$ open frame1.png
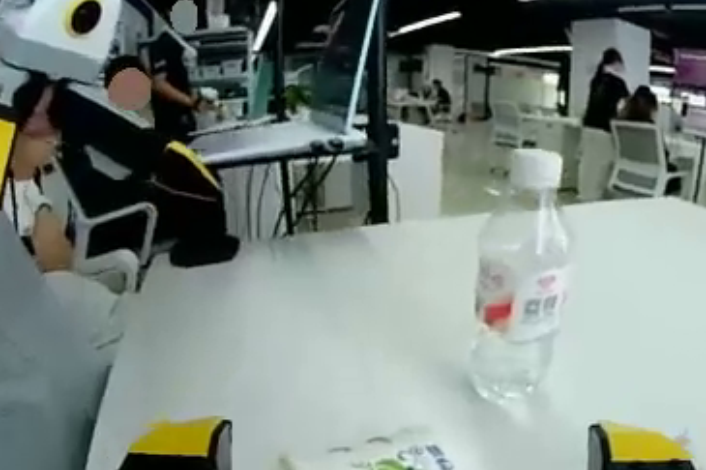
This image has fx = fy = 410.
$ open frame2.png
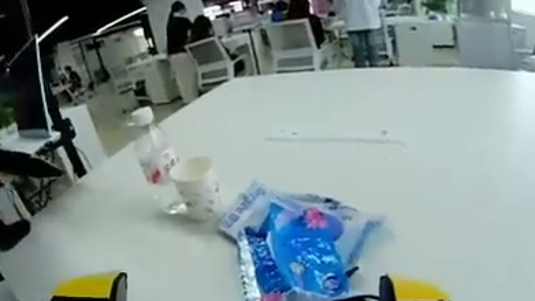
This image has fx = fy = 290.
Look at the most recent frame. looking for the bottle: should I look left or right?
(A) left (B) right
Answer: A
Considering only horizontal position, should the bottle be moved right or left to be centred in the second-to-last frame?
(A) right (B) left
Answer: B
